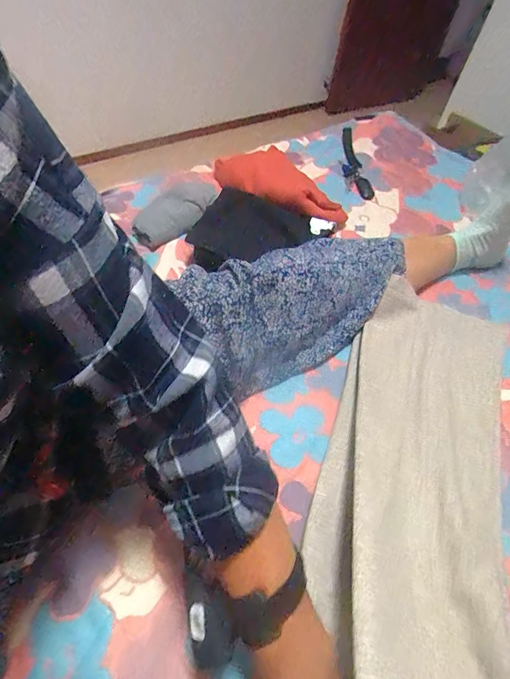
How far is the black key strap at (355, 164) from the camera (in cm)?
85.2
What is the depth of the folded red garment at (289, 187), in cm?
74.5
